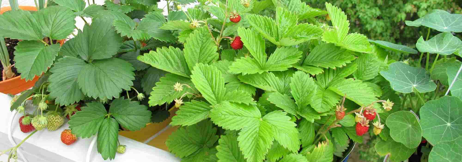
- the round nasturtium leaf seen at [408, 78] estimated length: 7.7 cm.
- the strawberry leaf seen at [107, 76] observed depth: 58.8 cm.
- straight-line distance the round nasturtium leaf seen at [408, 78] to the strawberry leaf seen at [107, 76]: 40.8 cm.
